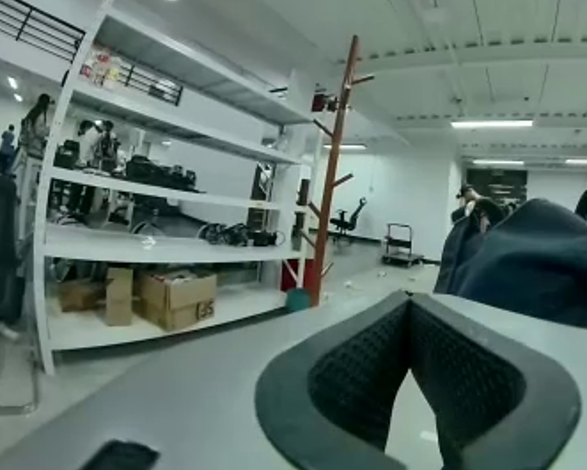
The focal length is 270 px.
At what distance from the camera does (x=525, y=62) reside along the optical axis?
59.84 inches

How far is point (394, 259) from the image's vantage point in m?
5.10

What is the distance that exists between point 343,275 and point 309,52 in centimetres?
316.1

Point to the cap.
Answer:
[543,265]

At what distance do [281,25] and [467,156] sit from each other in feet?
14.58

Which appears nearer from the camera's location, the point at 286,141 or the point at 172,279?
the point at 172,279

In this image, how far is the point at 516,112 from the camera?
9.240 ft

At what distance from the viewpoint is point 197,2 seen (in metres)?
2.10

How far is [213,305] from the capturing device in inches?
80.43

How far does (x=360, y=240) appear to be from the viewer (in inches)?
233.50

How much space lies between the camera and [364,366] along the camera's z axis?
0.09 m

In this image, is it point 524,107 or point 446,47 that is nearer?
point 446,47

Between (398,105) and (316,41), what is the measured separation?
1958 mm

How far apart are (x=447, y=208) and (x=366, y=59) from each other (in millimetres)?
3417

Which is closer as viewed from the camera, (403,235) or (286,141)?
(286,141)

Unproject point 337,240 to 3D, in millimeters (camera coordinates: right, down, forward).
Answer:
(969, 134, 6116)

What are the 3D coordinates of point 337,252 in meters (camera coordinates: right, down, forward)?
(0.887, 0.379, 5.635)

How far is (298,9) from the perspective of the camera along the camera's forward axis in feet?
6.94
